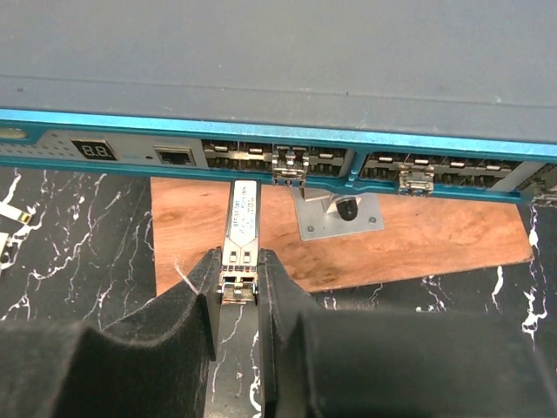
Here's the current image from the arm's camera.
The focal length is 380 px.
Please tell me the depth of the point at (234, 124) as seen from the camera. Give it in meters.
approx. 0.138 m

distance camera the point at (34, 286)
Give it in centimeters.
approx. 42.2 cm

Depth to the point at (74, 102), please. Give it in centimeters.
approx. 14.1 cm

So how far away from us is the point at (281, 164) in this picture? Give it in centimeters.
approx. 15.0 cm

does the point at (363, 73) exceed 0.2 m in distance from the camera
no

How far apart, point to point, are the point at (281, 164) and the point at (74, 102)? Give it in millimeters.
approx. 83 mm

